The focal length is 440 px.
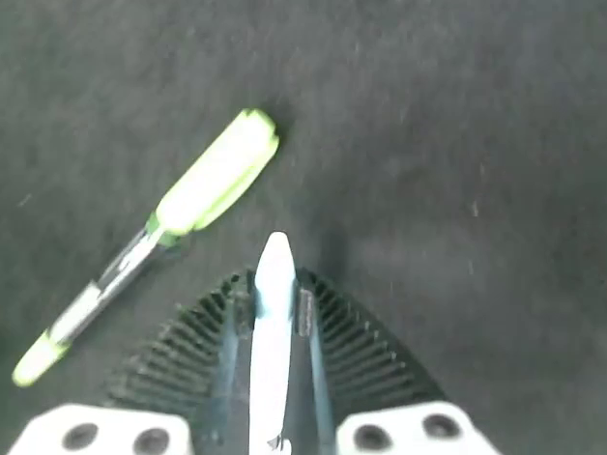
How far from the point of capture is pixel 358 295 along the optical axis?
0.484 ft

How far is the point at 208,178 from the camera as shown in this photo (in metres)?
0.125

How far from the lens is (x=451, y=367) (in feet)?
0.528

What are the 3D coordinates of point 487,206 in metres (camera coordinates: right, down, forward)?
(0.054, -0.006, 0.129)

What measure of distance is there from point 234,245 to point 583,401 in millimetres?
142

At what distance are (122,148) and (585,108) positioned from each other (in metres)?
0.126

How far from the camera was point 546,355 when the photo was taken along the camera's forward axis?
155mm

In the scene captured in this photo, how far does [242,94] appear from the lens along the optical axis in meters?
0.117

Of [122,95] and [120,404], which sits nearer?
[120,404]

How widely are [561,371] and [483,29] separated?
122mm

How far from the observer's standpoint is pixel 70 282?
0.152 meters

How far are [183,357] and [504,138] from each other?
98mm

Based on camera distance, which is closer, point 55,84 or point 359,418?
point 359,418

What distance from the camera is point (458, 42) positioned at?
107 millimetres

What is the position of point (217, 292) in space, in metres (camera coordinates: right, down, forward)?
(-0.023, 0.017, 0.117)

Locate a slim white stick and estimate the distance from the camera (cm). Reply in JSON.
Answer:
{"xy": [273, 333], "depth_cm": 12.9}

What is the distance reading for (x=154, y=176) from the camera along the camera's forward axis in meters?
0.130

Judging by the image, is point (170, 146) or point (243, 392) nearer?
point (170, 146)
